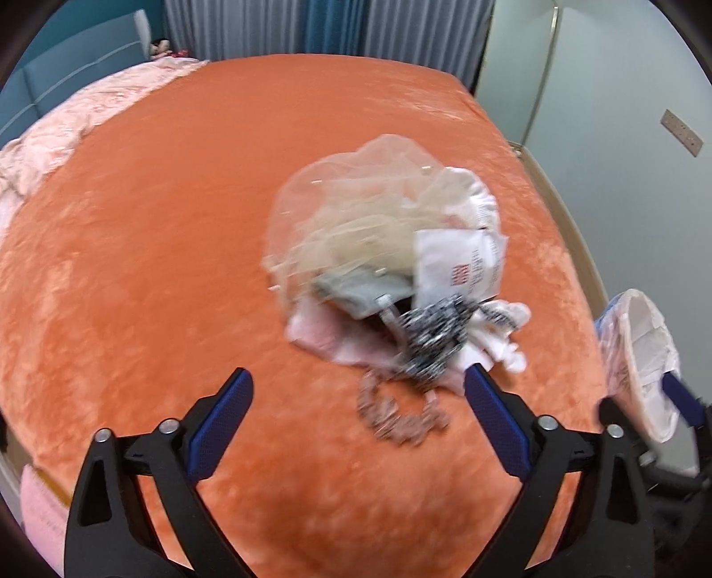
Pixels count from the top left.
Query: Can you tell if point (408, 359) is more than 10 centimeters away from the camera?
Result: Yep.
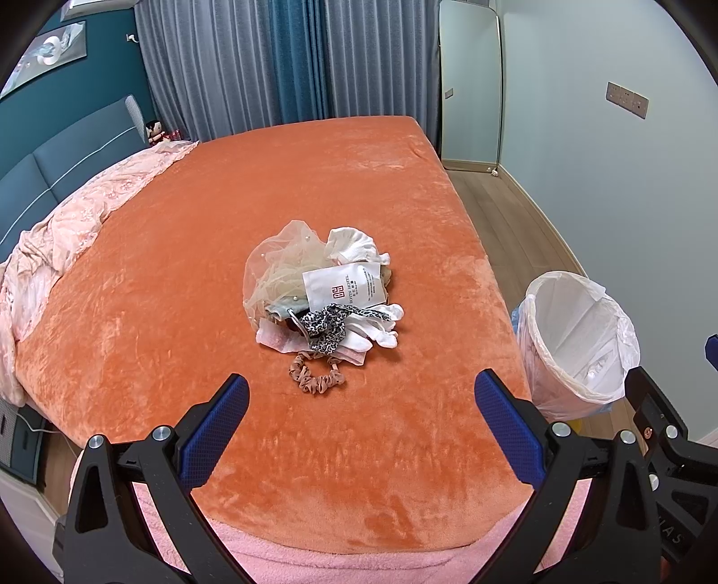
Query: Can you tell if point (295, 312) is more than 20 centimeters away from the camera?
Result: Yep.
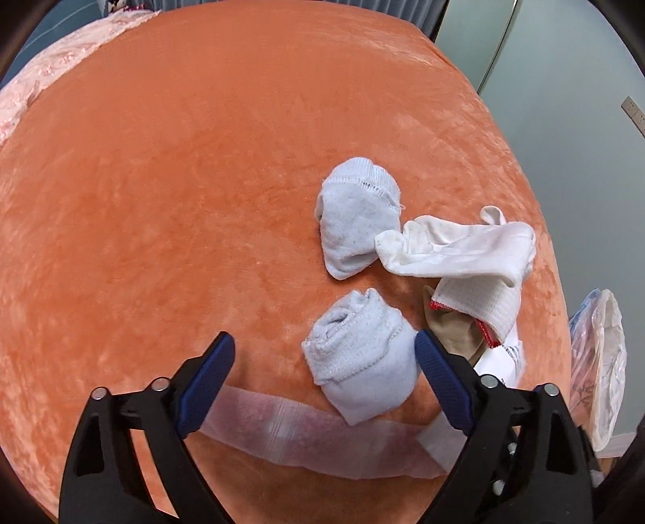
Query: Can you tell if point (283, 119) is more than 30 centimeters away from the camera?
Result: Nope.
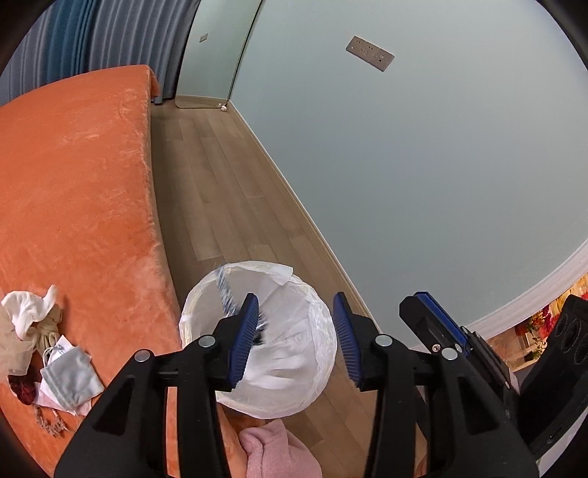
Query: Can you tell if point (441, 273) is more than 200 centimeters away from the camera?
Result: Nope.
